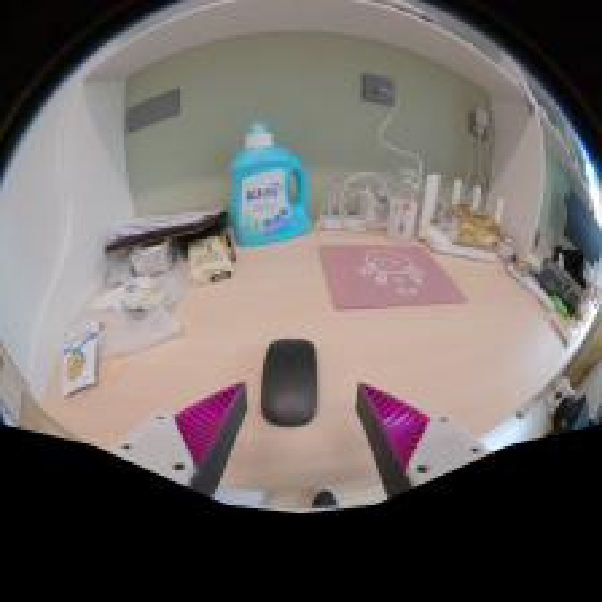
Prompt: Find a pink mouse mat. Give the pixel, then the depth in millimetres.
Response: <393, 275>, 414 millimeters

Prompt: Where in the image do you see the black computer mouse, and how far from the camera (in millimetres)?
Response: <288, 380>, 225 millimeters

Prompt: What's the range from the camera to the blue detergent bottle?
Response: 441 millimeters.

